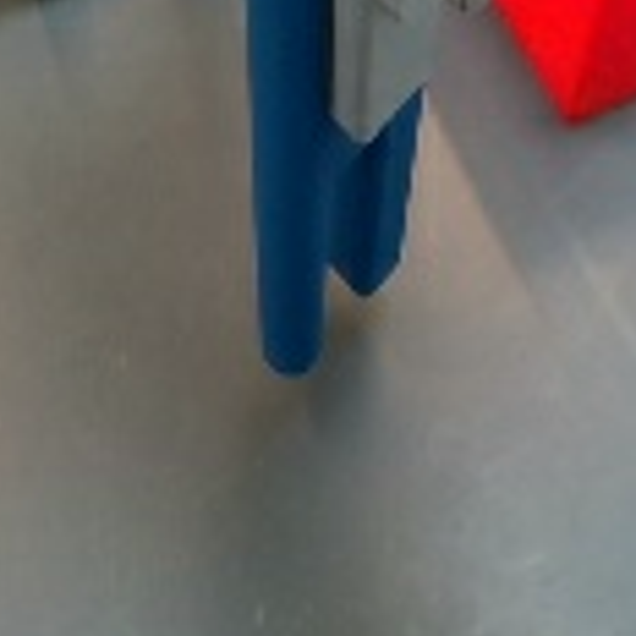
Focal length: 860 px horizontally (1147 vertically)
> Not the pixel distance, the real one: how far is the spot at (468, 150) from the spot at (189, 534)? I need it in m. Leave out the unit.
0.110
> Not the pixel distance, the real one: how far is the spot at (304, 74) from the spot at (600, 95)? I need it in m. Leave out the unit.
0.127
> Not the pixel distance, the real one: how far is the spot at (518, 419) from the spot at (353, 298)? I need it in m. Leave out the unit.
0.046
> How far away does the spot at (304, 74) sit from the point where this was shot? I need it in m. Leave out the unit.
0.143
> For my depth test, please say which of the spot at (600, 95) and the spot at (189, 534) is the farther object.
spot at (600, 95)
> depth from camera for the spot at (353, 298)
I need it in m. Leave out the unit.
0.222
> Which of these two is further from the camera: the spot at (468, 150), the spot at (518, 419)?
spot at (468, 150)
> How far from the camera would you say the spot at (589, 293) is? I need it in m. Leave out the unit.
0.223
